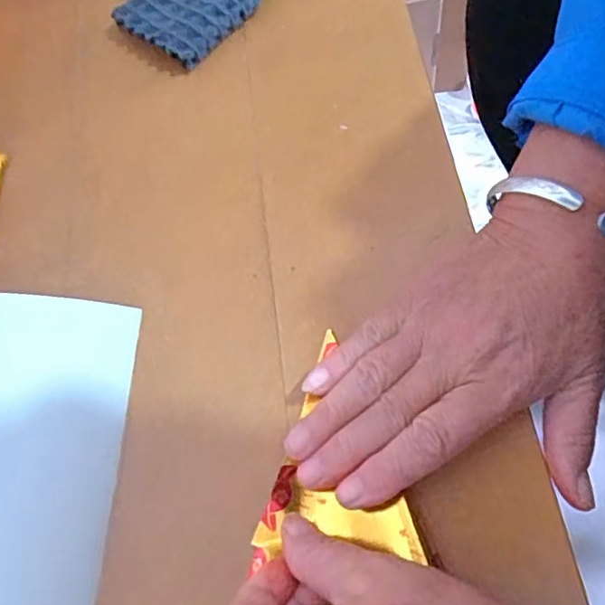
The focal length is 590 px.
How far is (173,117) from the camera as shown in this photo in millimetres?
386

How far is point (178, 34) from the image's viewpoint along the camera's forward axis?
0.39 meters

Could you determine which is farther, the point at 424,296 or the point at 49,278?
the point at 49,278

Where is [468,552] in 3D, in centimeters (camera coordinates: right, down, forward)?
(7.4, 10.9, 27.1)

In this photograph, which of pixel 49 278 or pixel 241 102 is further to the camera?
pixel 241 102

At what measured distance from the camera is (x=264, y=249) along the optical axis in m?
0.34

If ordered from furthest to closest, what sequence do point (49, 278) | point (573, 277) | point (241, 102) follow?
point (241, 102), point (49, 278), point (573, 277)

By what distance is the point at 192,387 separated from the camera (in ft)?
1.04

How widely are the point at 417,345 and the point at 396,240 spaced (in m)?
0.07

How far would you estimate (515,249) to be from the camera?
0.28 metres

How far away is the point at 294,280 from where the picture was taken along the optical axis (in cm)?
32.9

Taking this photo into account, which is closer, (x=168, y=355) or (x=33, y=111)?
(x=168, y=355)

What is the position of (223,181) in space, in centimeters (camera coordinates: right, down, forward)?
(-4.9, -7.6, 36.6)

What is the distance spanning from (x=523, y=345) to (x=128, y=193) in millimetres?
250

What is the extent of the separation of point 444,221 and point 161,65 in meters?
0.23

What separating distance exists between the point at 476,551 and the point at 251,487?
0.11m

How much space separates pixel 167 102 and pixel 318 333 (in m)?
0.19

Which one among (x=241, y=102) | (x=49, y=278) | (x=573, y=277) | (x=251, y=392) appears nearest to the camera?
(x=573, y=277)

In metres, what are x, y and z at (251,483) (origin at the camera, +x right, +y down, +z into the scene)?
(-0.023, 0.085, 0.296)

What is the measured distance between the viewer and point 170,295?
1.107ft

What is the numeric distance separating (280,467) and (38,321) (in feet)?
0.47

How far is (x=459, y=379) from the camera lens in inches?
10.32

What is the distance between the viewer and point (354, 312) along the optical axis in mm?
316
